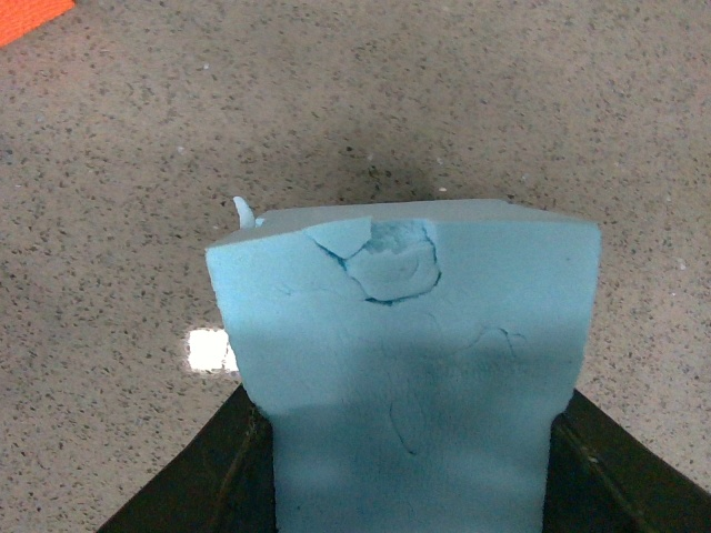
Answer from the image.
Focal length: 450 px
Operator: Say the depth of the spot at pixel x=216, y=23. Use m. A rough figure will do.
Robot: 0.22 m.
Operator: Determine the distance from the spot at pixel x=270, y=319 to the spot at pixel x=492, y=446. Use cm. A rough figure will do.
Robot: 4 cm.
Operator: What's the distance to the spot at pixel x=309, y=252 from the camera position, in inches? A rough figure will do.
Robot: 3 in.
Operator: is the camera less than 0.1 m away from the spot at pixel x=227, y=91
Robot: No.
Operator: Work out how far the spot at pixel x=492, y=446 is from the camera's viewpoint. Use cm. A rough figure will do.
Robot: 7 cm.
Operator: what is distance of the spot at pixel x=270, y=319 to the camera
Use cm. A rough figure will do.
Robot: 7 cm.
